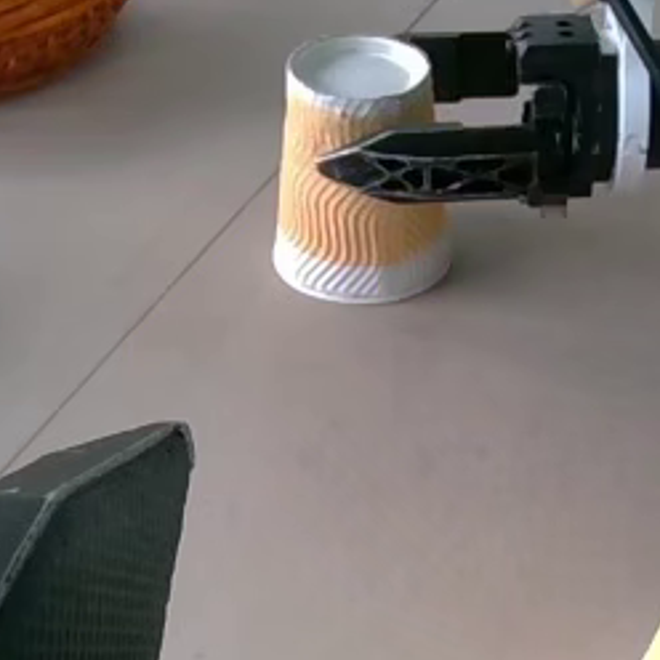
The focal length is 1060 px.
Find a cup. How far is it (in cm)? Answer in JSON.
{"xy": [352, 248], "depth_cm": 38.2}
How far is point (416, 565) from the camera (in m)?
0.32
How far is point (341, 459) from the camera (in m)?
0.35
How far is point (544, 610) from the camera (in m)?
0.31
